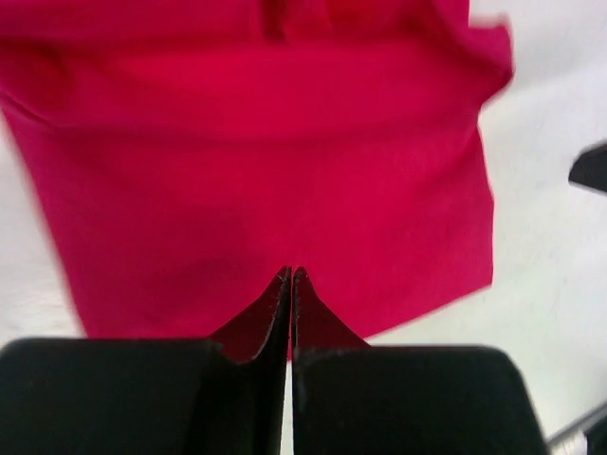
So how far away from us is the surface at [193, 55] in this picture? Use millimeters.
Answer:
The camera is 156 millimeters from the surface at [193, 55].
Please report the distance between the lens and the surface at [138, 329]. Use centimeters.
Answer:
It's roughly 17 centimeters from the lens.
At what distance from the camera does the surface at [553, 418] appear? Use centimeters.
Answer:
I'd say 37 centimeters.
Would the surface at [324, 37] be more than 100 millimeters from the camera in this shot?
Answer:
Yes.
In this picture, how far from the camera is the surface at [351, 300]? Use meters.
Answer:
Roughly 0.22 meters from the viewpoint.
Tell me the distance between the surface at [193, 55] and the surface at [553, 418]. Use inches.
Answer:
It's about 18 inches.
